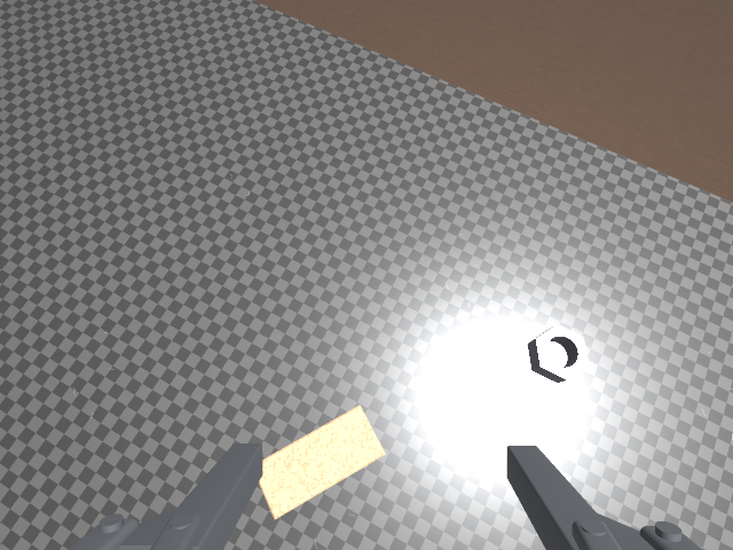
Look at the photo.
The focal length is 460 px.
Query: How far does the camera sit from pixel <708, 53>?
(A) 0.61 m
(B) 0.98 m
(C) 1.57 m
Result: (C)
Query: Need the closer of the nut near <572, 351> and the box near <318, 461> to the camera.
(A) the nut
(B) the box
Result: (B)
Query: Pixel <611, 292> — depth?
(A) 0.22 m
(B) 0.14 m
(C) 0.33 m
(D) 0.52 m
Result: (C)
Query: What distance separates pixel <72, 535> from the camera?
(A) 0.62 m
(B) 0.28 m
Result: (B)
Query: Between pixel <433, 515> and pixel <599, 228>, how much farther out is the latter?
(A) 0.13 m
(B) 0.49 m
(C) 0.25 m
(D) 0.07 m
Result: (D)
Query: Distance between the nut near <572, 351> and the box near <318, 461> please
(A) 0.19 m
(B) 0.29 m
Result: (A)
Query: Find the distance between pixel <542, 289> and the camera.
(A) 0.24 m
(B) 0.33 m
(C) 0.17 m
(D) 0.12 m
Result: (B)
